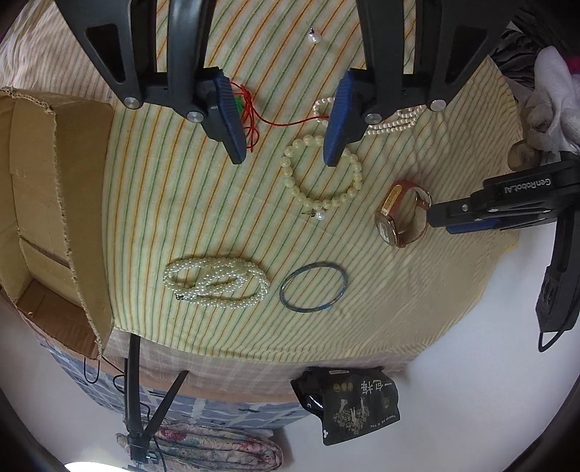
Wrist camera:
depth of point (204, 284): 16.7 cm.
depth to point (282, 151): 14.6 cm.
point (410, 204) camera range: 18.7 cm.
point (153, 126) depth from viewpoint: 12.0 cm.
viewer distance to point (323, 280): 20.9 cm.
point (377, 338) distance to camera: 29.5 cm.
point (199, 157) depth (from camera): 13.7 cm.
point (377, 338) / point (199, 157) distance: 34.4 cm.
